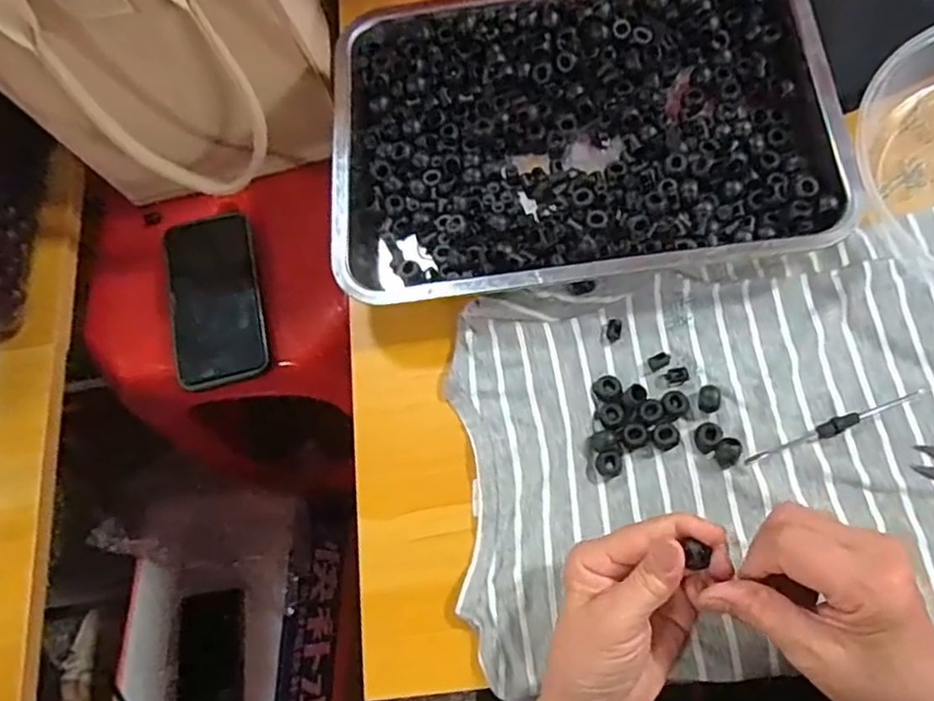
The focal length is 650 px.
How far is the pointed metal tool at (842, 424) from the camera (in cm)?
40.3
